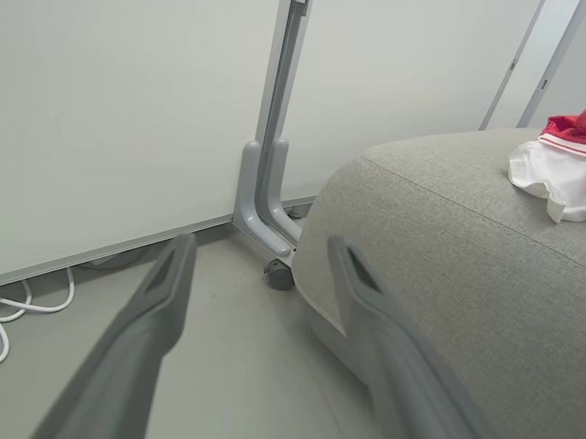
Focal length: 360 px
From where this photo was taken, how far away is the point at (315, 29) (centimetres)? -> approx. 65.0 cm
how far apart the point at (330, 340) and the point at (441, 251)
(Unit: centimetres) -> approx. 23.6 cm
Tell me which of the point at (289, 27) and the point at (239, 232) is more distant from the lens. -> the point at (239, 232)
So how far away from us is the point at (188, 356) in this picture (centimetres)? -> approx. 52.4 cm
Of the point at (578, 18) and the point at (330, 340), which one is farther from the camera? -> the point at (578, 18)
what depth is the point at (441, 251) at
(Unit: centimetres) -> approx. 36.3 cm
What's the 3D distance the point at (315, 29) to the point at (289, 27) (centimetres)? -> approx. 6.2 cm
